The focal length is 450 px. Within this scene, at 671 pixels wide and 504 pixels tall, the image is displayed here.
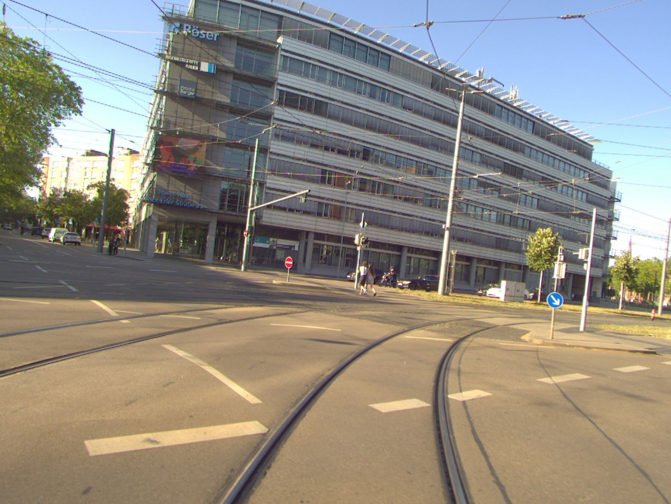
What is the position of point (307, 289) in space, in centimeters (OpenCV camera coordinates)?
(-145, 189, 2377)

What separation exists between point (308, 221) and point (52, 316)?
37.8 m

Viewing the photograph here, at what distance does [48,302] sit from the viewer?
32.2ft

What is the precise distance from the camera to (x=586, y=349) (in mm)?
11488

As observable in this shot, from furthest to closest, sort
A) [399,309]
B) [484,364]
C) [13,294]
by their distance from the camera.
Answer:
[399,309], [13,294], [484,364]

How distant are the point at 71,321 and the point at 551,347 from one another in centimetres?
1055

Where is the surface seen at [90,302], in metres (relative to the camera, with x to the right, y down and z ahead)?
(-5.62, 1.12, 10.59)

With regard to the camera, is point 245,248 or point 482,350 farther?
point 245,248

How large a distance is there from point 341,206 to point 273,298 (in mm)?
34989

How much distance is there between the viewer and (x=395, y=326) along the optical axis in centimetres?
1198

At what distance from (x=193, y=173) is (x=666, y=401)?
41066mm

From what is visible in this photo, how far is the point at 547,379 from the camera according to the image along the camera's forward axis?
7.24 metres

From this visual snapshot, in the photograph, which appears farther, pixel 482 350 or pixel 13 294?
pixel 13 294

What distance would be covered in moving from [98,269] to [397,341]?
16807 millimetres

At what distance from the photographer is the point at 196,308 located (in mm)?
11520

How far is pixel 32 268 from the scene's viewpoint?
18.2 meters

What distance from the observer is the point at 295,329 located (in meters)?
9.61

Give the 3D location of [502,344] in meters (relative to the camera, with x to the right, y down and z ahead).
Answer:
(4.05, 2.15, 10.82)

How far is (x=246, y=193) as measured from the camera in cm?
4499

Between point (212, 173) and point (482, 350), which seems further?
point (212, 173)

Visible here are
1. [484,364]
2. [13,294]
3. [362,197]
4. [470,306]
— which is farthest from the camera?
[362,197]

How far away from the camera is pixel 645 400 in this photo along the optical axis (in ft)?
21.3

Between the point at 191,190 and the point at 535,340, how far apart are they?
1486 inches
